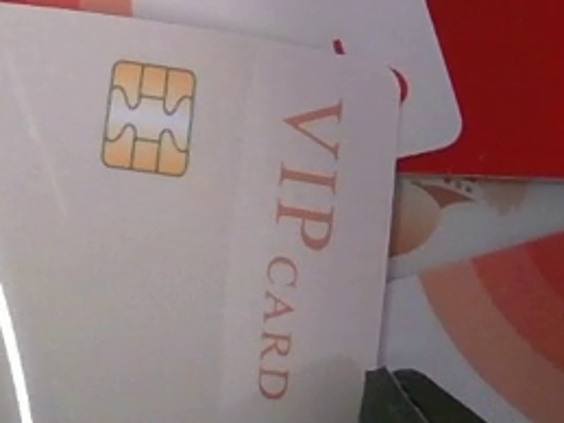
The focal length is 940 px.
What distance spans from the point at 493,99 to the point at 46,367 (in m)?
0.06

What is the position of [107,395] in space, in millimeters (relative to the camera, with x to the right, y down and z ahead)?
(-18, 18, 94)

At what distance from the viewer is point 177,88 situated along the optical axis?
0.319ft

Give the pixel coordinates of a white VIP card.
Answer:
[131,219]

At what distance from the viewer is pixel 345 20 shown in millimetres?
106

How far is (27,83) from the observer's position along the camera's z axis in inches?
3.67

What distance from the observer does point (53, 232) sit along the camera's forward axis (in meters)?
0.09

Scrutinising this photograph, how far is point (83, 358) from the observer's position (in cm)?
9.4

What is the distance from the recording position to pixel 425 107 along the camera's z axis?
0.348ft

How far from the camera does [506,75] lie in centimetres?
10.9

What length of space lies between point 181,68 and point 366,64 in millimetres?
20

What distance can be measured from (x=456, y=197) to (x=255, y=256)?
2.4cm

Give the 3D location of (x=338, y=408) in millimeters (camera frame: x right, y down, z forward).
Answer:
(5, 19, 100)

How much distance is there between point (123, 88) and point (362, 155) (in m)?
0.03

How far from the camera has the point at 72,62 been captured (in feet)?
0.31
